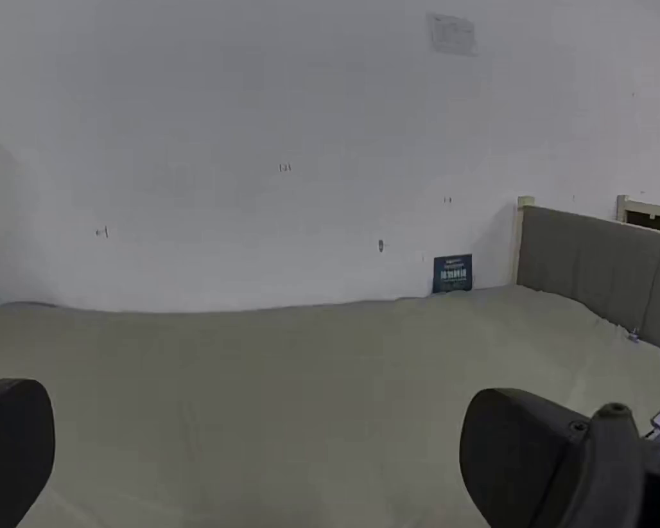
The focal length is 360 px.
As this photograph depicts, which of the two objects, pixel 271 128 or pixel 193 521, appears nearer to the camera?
pixel 193 521

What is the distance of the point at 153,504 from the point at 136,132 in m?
1.058

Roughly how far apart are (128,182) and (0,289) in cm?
71.9

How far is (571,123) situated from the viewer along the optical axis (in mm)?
1382

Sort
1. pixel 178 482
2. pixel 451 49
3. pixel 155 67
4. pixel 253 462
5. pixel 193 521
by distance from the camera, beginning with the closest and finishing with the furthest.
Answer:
pixel 193 521 < pixel 178 482 < pixel 253 462 < pixel 155 67 < pixel 451 49

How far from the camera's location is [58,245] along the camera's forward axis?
1.031 metres

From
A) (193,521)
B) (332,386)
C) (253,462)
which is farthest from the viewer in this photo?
(332,386)

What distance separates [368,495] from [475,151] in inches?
47.82

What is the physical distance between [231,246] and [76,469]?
85.0 cm

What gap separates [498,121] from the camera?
4.230 feet

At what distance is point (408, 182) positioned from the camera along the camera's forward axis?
49.61 inches

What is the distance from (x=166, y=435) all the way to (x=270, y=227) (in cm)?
76.8

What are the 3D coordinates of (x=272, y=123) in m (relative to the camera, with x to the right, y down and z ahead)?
(-0.178, -0.455, 1.106)

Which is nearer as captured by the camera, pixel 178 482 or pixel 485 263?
pixel 178 482

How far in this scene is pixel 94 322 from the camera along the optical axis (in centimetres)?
96.0

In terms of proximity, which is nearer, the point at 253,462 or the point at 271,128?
the point at 253,462

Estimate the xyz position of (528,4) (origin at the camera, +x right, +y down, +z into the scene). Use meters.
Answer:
(0.950, -1.083, 1.200)

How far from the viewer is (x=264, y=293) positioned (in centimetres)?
123.7

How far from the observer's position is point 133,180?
1.046 m

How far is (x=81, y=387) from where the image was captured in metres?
0.637

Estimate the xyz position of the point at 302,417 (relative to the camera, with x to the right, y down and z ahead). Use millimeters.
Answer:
(-43, 290, 651)

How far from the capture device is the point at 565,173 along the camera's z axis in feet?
4.683

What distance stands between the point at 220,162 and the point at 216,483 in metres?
0.931
